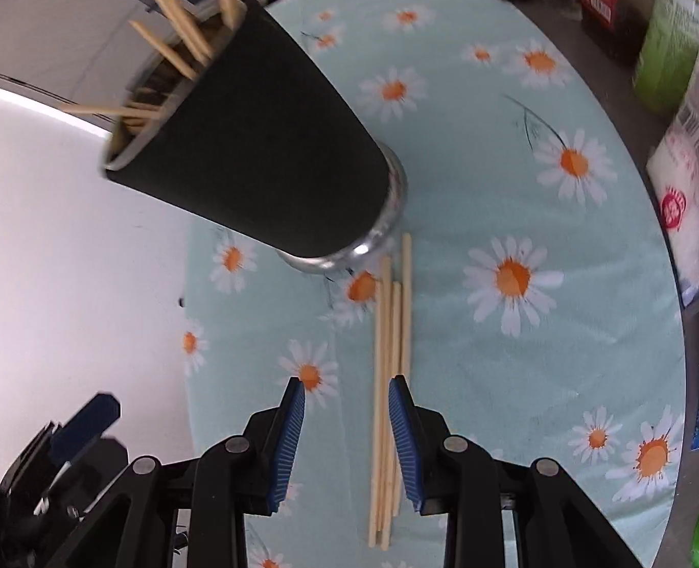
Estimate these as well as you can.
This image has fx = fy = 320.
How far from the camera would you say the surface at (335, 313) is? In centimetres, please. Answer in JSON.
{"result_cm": 22.1}
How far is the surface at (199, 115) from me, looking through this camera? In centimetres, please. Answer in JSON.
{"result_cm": 8.8}
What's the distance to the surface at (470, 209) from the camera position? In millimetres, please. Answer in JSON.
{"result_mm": 192}
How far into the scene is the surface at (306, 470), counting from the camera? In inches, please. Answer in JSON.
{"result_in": 8.1}
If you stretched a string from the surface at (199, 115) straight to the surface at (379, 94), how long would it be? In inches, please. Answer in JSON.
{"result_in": 8.1}
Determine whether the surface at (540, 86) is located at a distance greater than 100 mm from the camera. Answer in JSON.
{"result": true}
